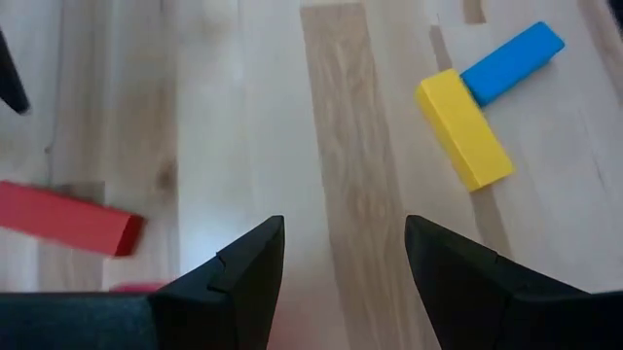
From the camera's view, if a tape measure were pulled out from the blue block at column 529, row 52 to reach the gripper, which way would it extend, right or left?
Left.
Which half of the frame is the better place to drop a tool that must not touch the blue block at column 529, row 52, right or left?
Left.
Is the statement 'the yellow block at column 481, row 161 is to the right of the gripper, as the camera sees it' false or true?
True.
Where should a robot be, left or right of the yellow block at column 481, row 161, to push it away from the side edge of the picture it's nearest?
Right.
